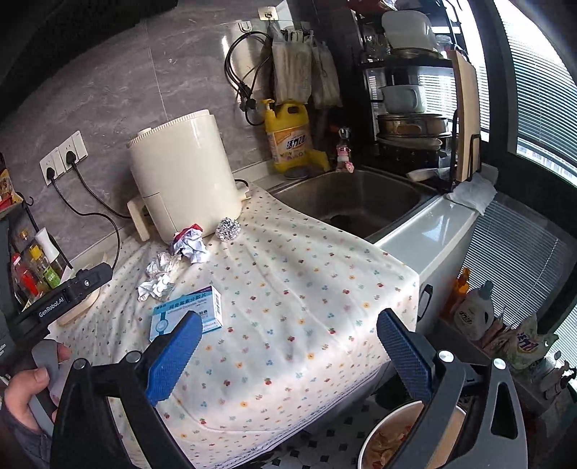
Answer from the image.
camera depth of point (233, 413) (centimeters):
18
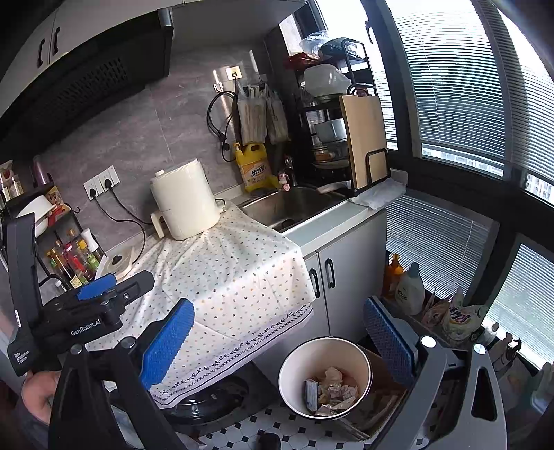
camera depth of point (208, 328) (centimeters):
47
